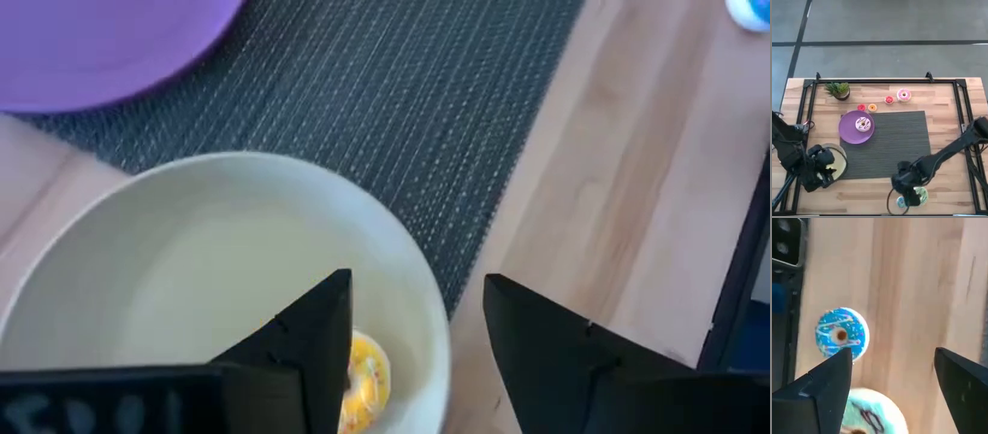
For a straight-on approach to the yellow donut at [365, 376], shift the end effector 2 centimetres to the left and 8 centimetres down.
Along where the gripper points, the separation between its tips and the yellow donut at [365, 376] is 5 centimetres.
